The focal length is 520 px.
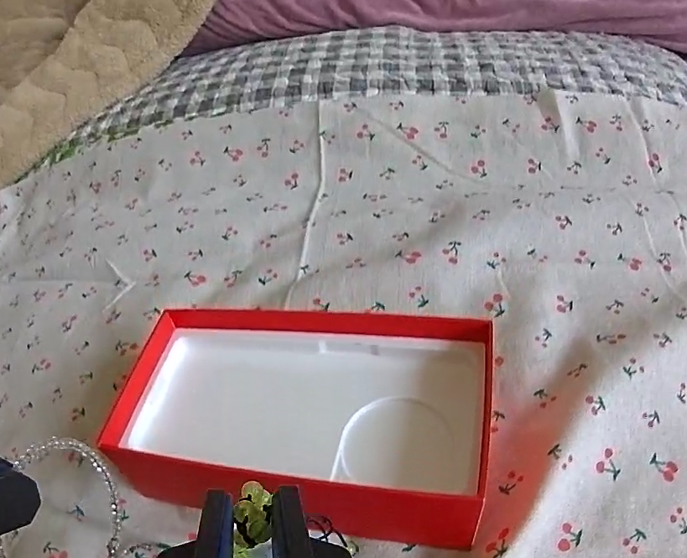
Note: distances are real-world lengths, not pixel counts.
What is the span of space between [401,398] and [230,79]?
425 millimetres

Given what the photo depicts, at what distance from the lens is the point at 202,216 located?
41.4cm

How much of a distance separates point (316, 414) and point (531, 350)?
13.2 centimetres

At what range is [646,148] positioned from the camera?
38.1 centimetres

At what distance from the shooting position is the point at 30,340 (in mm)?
359

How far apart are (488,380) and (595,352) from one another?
0.310 ft

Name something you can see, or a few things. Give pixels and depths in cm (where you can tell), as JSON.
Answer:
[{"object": "green bead bracelet", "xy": [252, 520]}, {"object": "beige blanket", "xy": [18, 25], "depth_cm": 66.9}]

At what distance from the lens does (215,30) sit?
0.64m

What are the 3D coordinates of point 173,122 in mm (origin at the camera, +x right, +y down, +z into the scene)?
(-165, -164, 490)

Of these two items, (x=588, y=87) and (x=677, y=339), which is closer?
(x=677, y=339)

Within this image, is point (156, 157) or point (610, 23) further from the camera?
point (610, 23)

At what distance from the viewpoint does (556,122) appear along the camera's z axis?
0.40 m

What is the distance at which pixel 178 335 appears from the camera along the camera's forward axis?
282 mm

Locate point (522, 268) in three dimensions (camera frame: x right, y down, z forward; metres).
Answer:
(0.118, -0.010, 0.327)

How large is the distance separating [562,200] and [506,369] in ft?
0.48

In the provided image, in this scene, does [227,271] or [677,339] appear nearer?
[677,339]

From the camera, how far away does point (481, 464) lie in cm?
19.6

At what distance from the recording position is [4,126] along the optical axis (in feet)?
1.86
